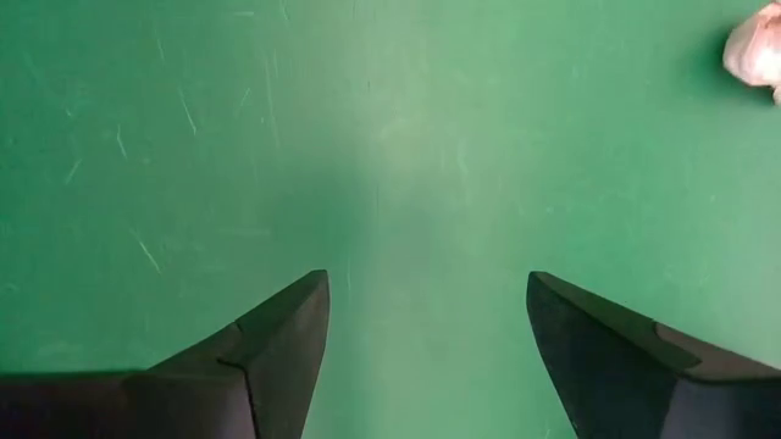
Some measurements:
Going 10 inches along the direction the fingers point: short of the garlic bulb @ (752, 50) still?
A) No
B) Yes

A

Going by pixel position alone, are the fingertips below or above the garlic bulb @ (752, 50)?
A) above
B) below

B

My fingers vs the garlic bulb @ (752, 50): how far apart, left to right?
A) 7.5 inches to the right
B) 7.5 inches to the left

A

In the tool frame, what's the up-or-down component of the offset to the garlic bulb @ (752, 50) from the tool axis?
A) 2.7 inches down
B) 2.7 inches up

B

